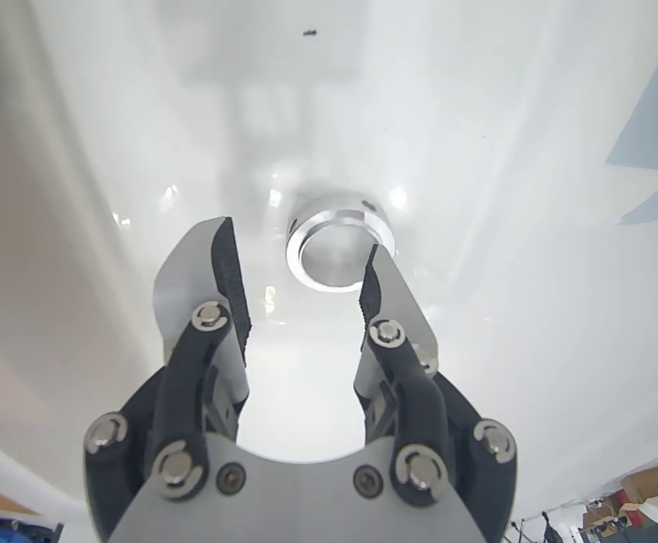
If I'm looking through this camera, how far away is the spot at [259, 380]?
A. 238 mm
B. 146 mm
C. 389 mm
A
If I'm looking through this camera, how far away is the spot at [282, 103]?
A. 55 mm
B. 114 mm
B
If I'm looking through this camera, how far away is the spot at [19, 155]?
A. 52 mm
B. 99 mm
B
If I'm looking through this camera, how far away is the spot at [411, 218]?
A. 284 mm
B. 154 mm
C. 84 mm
B
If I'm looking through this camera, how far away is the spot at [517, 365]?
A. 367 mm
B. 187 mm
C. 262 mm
C
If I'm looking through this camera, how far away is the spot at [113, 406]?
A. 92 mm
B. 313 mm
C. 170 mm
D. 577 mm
C
